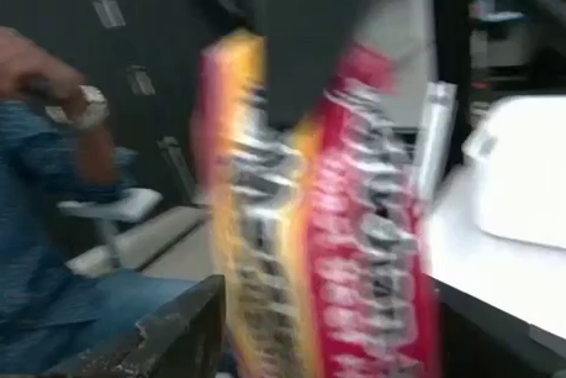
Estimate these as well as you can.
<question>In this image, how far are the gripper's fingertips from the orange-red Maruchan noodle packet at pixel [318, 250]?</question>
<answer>32 mm.</answer>
